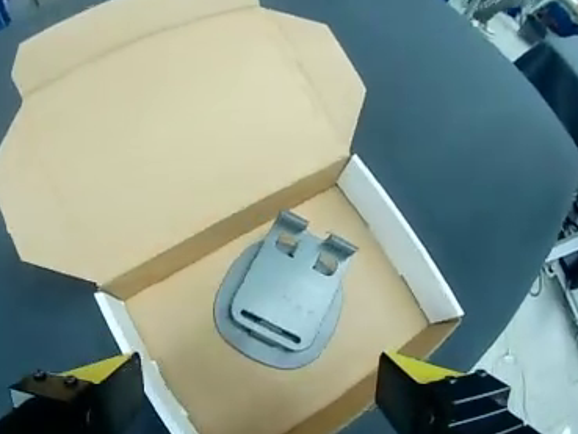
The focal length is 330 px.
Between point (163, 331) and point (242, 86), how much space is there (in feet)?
0.584

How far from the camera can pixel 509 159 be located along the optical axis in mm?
341

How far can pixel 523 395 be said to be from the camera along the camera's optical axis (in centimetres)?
98.2

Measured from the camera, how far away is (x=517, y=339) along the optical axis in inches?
42.14

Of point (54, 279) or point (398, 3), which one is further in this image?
point (398, 3)

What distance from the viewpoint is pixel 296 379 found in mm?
208

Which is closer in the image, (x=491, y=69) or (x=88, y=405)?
(x=88, y=405)

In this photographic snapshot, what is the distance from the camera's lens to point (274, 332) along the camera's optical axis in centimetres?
21.3

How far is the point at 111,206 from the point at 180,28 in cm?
13.6

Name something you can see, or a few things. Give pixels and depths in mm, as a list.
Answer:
- lid (165,124): 195 mm
- box (401,243): 242 mm
- phone stand (284,306): 216 mm

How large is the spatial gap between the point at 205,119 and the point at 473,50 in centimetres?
47.5

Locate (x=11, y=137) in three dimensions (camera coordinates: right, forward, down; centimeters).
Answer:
(-17.4, 15.1, -5.7)

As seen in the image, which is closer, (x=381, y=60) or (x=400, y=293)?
(x=400, y=293)

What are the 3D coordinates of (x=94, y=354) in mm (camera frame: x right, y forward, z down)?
(-135, 187, 95)

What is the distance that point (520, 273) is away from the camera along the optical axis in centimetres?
27.9

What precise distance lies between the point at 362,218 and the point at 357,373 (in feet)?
0.401

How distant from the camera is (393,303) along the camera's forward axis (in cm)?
24.3

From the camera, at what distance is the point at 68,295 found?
0.654 ft
